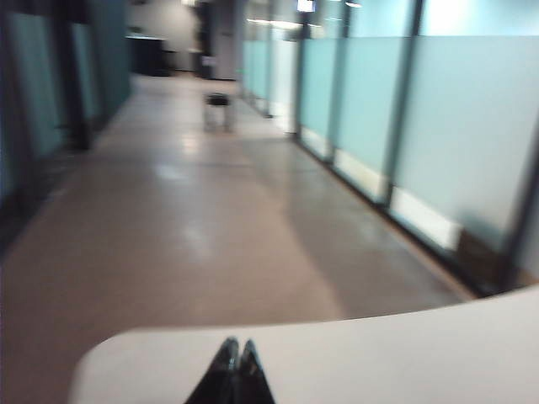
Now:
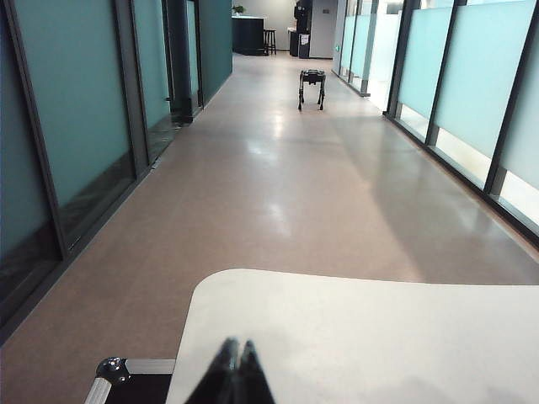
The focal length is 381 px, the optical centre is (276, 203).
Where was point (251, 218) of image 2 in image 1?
[162, 249]
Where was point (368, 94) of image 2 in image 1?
[272, 116]
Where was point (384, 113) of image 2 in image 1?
[288, 134]
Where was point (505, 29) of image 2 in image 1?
[387, 61]
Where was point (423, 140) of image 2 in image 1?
[324, 161]
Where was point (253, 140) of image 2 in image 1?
[160, 166]
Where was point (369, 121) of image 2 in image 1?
[275, 142]
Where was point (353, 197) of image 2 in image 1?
[265, 219]
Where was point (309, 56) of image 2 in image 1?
[212, 78]
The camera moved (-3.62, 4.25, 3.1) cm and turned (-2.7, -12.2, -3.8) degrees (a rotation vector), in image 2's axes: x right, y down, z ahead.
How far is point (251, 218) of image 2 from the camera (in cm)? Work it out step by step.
In image 1: (162, 249)
Lens distortion: small
Without the rotation = (162, 249) rotated by (2.7, 12.2, 3.8) degrees = (244, 225)
Disparity in x = 244 - 251 = -7 px, too small to triangulate
Depth: about 225.9 cm
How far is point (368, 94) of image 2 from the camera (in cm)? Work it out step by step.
In image 1: (272, 116)
Lens distortion: small
Without the rotation = (272, 116) rotated by (2.7, 12.2, 3.8) degrees = (361, 97)
Disparity in x = 361 - 368 = -7 px, too small to triangulate
Depth: about 580.5 cm
